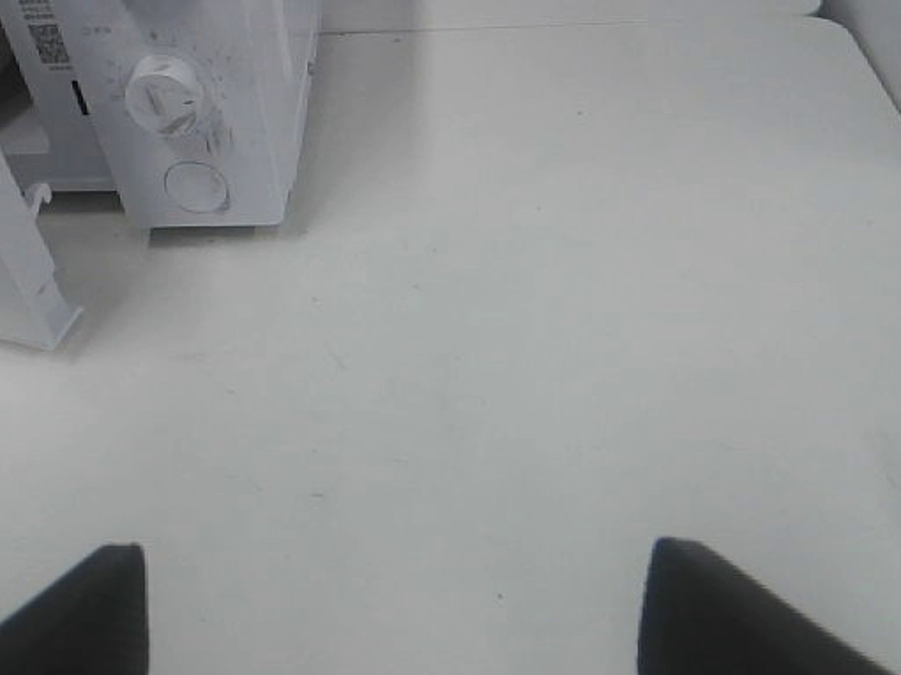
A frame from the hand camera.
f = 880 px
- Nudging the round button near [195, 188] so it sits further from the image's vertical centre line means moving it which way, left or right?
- Left.
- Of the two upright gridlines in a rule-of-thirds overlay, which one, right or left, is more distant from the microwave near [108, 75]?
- Right.
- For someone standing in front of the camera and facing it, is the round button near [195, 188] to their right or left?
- Right.
